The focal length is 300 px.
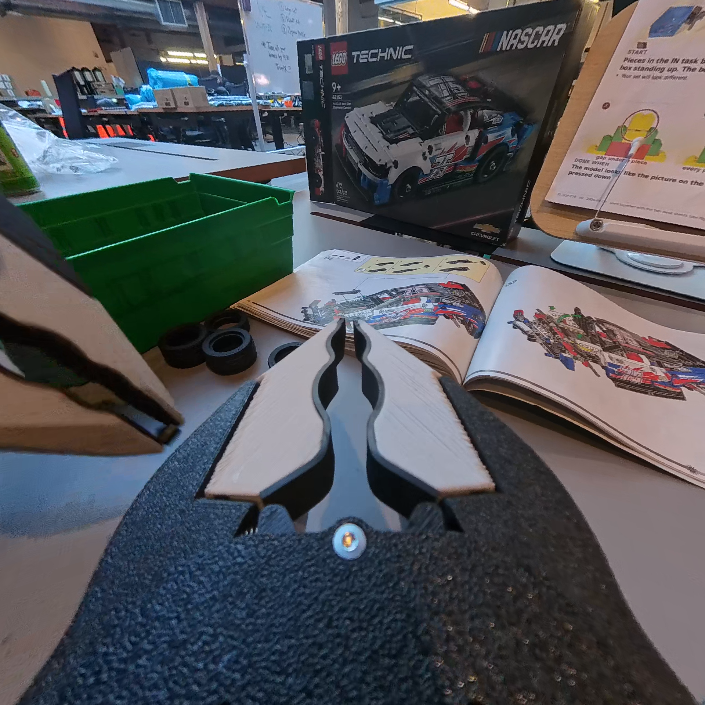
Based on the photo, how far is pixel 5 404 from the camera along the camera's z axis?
94 mm

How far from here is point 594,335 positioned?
26.4cm

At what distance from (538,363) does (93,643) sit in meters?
0.254

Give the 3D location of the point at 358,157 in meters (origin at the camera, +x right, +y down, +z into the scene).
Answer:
(0.012, -0.376, 0.570)

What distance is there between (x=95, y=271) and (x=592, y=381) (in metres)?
0.382

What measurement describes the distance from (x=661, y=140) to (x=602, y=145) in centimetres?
4.9

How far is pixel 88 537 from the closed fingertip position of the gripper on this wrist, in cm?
19.0

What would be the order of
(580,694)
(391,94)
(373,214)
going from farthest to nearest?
(373,214)
(391,94)
(580,694)

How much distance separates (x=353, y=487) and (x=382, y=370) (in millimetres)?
117

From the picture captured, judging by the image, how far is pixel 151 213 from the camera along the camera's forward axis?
409 mm

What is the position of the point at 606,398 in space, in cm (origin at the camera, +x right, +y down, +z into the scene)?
(18.6, 3.4, 21.6)

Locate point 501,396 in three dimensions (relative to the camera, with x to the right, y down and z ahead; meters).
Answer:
(0.121, 0.035, 0.241)

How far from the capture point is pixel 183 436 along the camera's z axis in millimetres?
216

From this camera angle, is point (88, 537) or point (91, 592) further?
point (88, 537)

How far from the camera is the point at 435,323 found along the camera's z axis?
0.257 m

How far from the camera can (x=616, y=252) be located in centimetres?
43.5

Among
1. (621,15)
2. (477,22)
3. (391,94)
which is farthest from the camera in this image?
(391,94)

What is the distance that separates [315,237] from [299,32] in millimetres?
3264

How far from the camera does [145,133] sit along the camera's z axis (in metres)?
3.205

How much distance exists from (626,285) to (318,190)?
58.8 centimetres

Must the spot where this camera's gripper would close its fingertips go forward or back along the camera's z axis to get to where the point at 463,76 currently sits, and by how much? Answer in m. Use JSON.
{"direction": "forward", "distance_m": 0.249}

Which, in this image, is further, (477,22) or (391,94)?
(391,94)

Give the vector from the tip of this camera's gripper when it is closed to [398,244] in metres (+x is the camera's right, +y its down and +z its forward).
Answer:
(0.076, -0.164, 0.334)

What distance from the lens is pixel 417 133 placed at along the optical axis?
0.480 metres

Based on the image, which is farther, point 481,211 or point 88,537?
point 481,211

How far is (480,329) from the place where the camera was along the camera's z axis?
275 millimetres

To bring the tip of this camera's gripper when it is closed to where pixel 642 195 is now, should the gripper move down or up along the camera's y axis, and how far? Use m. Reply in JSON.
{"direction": "up", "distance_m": 0.153}
